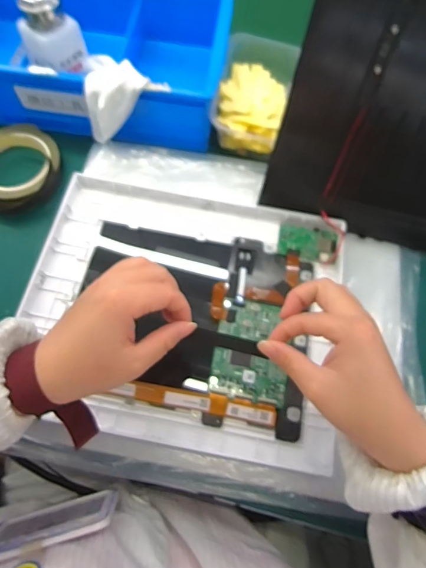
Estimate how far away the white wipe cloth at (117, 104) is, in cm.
42.2
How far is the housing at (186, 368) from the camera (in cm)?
36.8
